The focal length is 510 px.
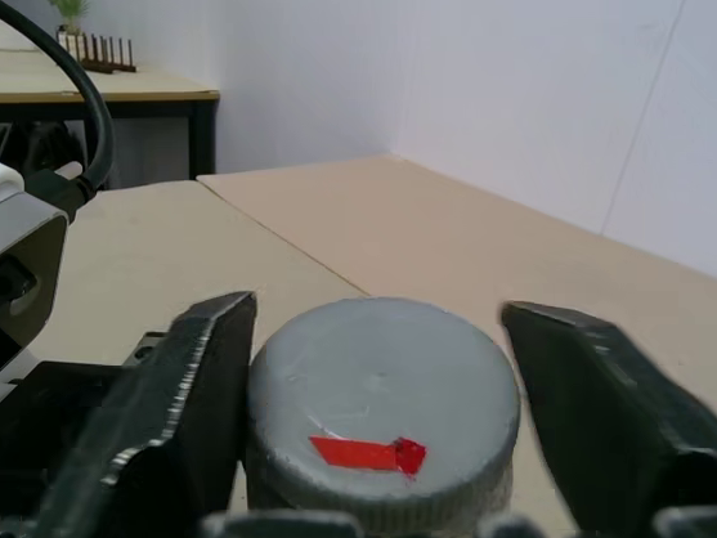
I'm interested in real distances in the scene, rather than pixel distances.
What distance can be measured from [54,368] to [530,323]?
0.124 m

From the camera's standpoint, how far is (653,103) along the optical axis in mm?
628

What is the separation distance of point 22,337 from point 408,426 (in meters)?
0.102

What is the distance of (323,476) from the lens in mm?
70

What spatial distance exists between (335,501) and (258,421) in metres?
0.017

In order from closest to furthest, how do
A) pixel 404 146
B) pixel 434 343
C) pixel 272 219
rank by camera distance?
pixel 434 343, pixel 272 219, pixel 404 146

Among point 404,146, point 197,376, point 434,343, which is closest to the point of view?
point 197,376

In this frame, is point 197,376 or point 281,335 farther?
point 281,335

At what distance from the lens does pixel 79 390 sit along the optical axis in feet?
0.423

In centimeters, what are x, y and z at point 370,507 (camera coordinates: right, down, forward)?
(0.2, 3.1, 6.6)

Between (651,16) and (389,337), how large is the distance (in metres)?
0.695

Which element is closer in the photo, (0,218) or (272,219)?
(0,218)

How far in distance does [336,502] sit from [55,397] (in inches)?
3.67

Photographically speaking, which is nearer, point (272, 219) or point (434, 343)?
point (434, 343)

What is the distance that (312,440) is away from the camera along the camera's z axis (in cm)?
7.3

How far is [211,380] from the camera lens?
0.223 feet

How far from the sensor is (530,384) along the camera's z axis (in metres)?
0.092

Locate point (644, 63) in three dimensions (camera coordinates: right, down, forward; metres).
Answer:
(0.351, -0.253, 0.625)

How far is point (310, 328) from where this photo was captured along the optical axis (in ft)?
0.310

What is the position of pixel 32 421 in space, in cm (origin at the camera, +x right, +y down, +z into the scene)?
(-7.7, 3.6, 11.8)

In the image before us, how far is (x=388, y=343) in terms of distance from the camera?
3.55 inches

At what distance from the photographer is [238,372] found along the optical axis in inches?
3.25

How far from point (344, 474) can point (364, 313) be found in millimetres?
34
